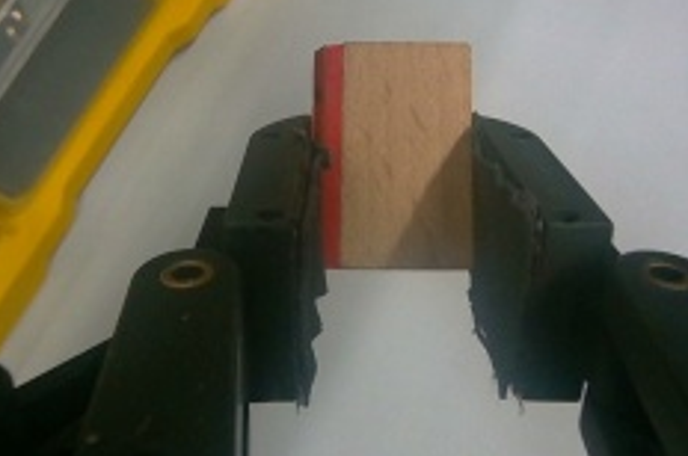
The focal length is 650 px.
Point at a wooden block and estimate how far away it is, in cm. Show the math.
Pixel: (392, 84)
Opposite edges: (392, 42), (392, 267)
Span in pixels = 267 - 42 = 225 px
Actual span ≈ 3.1 cm
Distance = focal length · actual span / span in pixels = 650 · 3.1 / 225 = 9.0 cm
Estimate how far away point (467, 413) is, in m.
0.239
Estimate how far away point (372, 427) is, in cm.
23.8
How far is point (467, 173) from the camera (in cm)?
9.0
